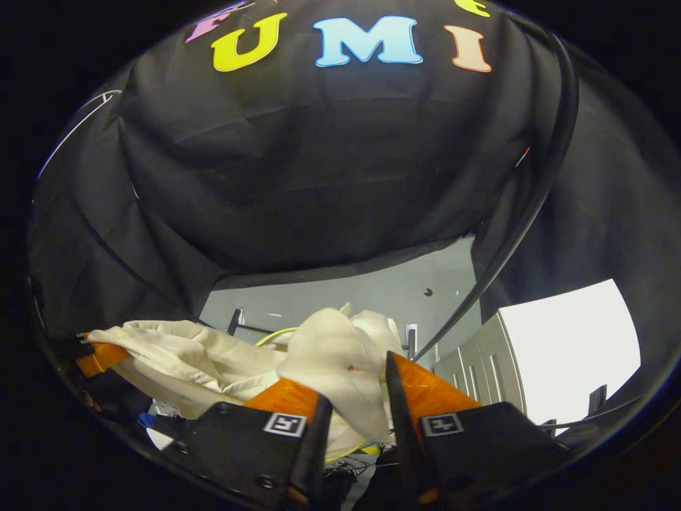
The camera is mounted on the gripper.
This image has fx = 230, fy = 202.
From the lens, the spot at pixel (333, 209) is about 37.5 in away.
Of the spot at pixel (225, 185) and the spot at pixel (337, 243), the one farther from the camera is the spot at pixel (337, 243).
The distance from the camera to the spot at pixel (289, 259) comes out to 47.1 in.
